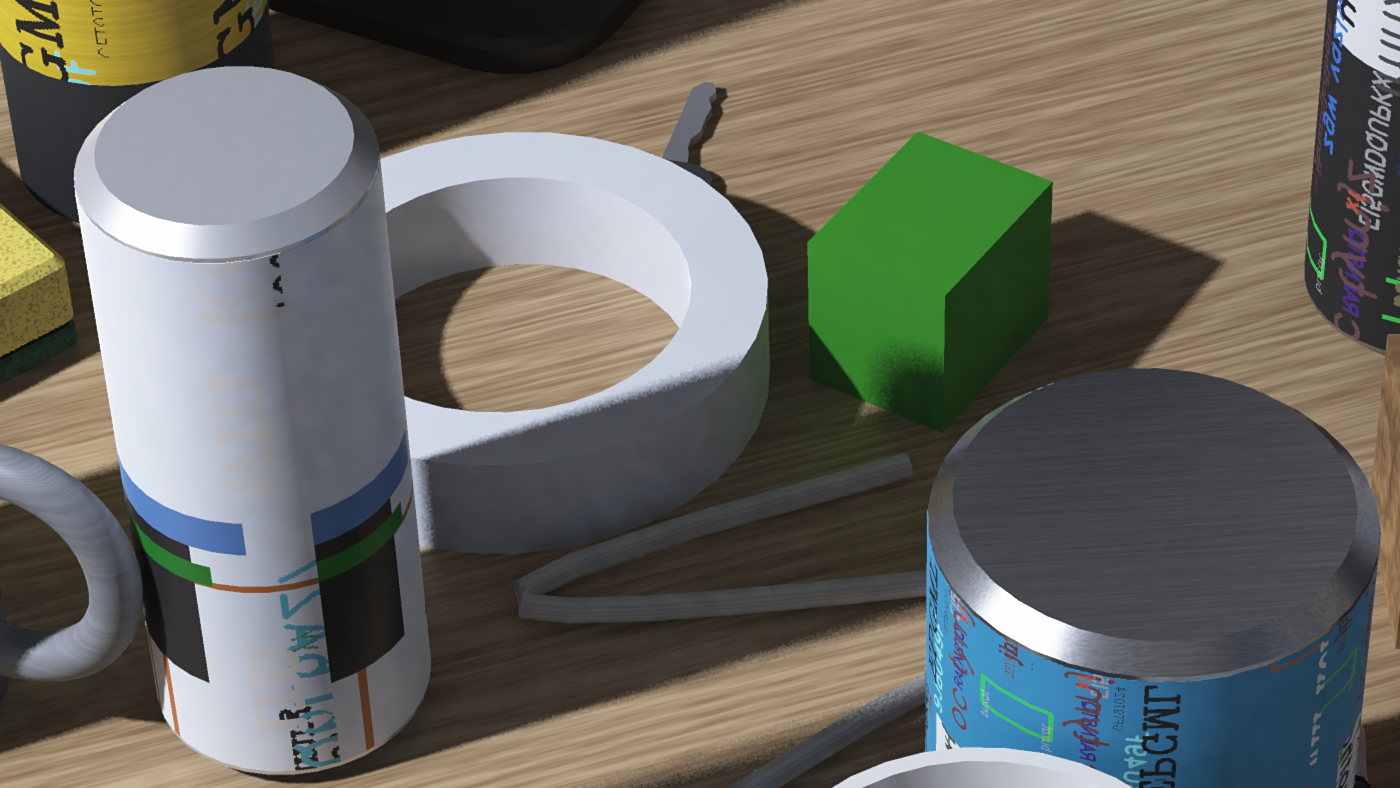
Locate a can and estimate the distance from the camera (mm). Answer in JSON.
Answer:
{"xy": [259, 414], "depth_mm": 725}

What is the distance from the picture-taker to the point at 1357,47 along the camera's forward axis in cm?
82.6

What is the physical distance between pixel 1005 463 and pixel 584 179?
221 millimetres

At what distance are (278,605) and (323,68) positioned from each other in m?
0.234

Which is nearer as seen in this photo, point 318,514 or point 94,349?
point 318,514

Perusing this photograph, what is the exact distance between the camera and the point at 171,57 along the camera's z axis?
88.8 cm

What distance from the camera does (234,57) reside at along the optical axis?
90.0cm

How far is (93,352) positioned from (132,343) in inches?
6.53

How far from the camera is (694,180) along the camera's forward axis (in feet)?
2.902

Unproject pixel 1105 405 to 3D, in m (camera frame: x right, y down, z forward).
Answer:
(0.068, 0.002, 0.697)

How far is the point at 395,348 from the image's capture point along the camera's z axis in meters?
0.745

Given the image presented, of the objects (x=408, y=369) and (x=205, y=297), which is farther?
(x=408, y=369)

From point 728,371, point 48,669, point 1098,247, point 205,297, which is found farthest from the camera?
point 1098,247

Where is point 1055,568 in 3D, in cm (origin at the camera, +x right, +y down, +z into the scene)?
(5.7, 2.8, 66.7)

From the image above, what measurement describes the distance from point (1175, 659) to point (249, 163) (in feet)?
0.601

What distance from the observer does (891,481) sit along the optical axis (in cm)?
84.4

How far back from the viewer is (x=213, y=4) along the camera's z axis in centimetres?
88.7

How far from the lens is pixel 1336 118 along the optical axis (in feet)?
2.765
